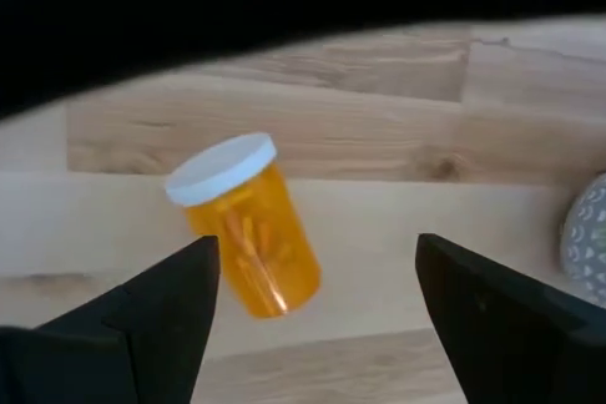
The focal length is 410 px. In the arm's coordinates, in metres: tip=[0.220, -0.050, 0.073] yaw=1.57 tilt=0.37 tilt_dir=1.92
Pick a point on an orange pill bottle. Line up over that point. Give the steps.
Orange pill bottle: pixel (226, 185)
Spot straight below the gripper: (273, 210)
Gap right in the image: about -0.017 m
Gap up in the image: about 0.011 m
Image right, in the arm's axes = (cos(yaw), sin(yaw)) = (cos(1.57), sin(1.57)) = (0.001, 1.000)
Image up, in the arm's axes = (-sin(yaw), cos(yaw)) = (-1.000, 0.001)
Move = gap right * image right + gap up * image up = -0.017 * (0.001, 1.000) + 0.011 * (-1.000, 0.001) = (-0.011, -0.017) m
Goal = tip + move = (0.220, -0.050) + (-0.011, -0.017) = (0.209, -0.067) m
Length of the move = sqrt((-0.011)^2 + (-0.017)^2) = 0.02025 m
Lined up before the move (within 0.02 m)? 0.02025 >= 0.02, so no
